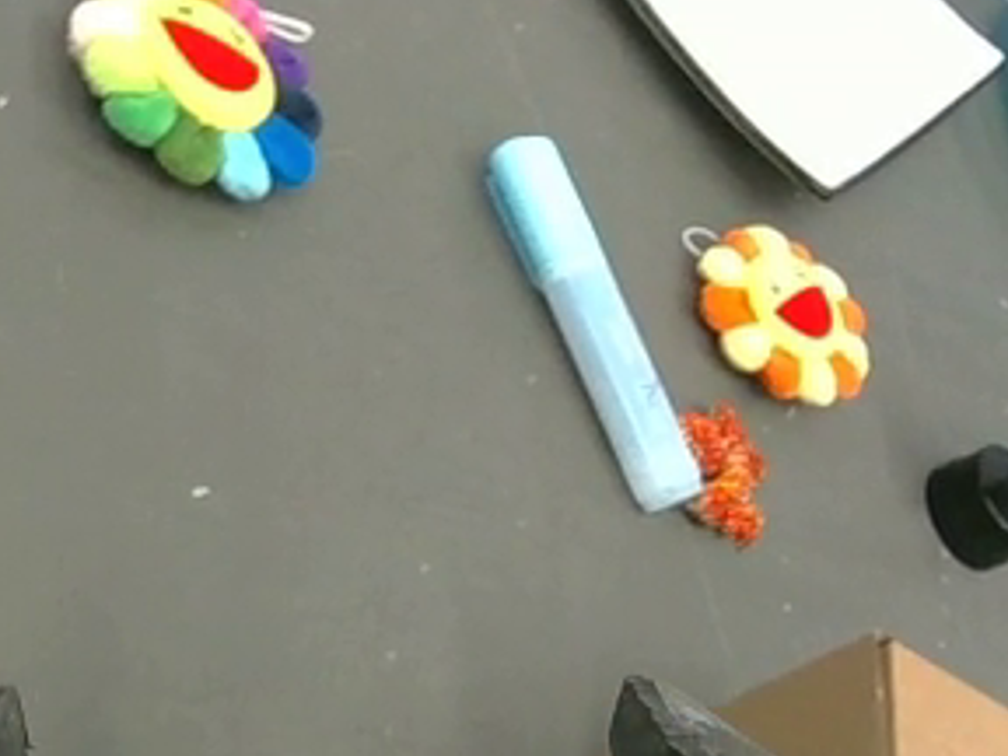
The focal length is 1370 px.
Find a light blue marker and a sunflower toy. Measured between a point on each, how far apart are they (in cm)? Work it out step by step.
Light blue marker: pixel (533, 190), depth: about 40.1 cm
Sunflower toy: pixel (197, 75), depth: about 33.7 cm
Offset across the image: about 9.4 cm
Depth offset = 40.1 - 33.7 = 6.4 cm
Distance = sqrt(offset across the image^2 + depth offset^2) = sqrt(9.4^2 + 6.4^2) = 11.4 cm
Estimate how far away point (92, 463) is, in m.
0.30
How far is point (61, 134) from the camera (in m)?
0.33
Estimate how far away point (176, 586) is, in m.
0.30
